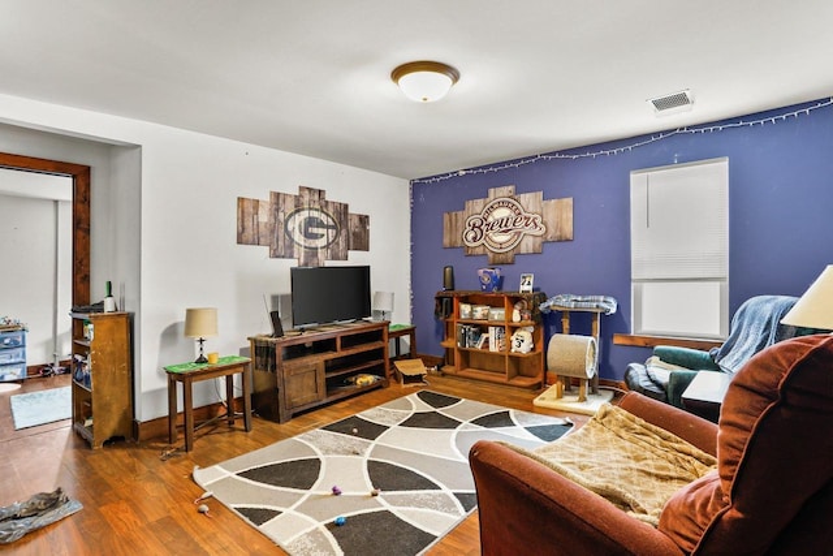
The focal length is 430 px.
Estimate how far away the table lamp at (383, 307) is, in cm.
486.7
